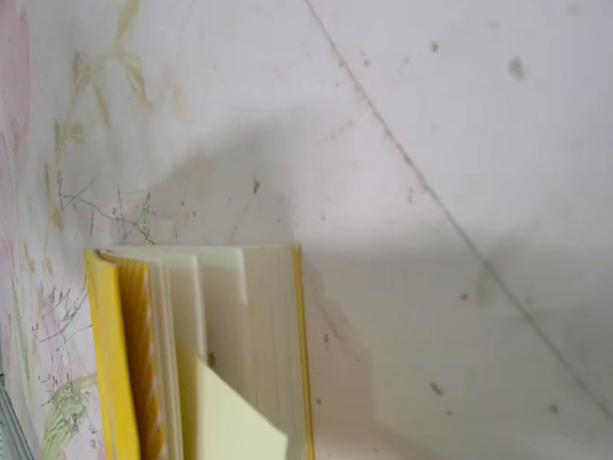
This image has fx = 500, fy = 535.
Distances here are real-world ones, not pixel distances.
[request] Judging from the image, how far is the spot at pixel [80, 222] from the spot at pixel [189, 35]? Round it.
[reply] Approximately 16 cm
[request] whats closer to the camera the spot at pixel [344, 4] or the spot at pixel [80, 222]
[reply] The spot at pixel [344, 4]
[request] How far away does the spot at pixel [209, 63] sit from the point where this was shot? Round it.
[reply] Approximately 16 cm
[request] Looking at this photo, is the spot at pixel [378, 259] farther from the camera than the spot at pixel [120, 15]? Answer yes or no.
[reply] No
